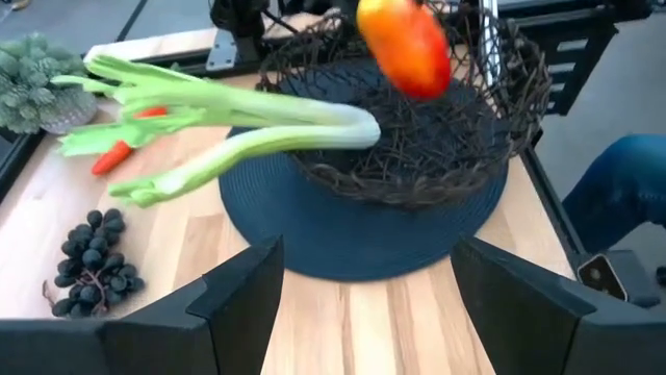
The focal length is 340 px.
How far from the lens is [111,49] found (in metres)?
0.690

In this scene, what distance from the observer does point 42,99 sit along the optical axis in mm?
465

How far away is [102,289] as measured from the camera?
35.3cm

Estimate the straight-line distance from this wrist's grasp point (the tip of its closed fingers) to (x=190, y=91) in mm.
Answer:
223

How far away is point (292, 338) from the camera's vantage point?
0.327 m

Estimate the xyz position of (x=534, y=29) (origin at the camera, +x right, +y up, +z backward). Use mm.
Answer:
(318, 258, -534)

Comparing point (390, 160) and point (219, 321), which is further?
point (390, 160)

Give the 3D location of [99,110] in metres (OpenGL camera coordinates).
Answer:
(-0.411, 0.139, -0.580)

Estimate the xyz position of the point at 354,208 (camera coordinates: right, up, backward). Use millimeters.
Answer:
(22, -21, -400)

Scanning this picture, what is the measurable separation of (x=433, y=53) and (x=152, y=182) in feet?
0.802

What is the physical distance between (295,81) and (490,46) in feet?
0.905

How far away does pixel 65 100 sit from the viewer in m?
0.490

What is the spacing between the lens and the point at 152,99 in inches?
9.75

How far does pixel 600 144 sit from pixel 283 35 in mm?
1445

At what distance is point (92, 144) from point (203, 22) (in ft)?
8.947

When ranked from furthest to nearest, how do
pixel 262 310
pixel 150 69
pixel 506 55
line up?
pixel 506 55, pixel 150 69, pixel 262 310

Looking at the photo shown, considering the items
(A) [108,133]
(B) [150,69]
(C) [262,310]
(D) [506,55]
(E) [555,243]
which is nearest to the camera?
(C) [262,310]

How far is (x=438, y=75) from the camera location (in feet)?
0.999

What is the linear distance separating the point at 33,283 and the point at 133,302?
143 millimetres

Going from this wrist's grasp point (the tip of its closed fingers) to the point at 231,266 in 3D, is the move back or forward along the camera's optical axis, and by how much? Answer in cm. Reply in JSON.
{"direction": "back", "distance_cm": 3.0}

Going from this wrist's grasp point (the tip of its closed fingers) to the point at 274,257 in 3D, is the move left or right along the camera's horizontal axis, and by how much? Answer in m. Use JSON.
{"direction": "left", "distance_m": 0.027}

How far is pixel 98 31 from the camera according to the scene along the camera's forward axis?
8.716ft

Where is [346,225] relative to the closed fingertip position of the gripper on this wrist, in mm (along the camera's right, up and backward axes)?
(2, -21, -278)

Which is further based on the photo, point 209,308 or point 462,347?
point 462,347

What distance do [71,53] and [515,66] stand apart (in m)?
0.623

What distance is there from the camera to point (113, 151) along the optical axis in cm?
49.2

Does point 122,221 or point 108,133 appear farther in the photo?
point 122,221
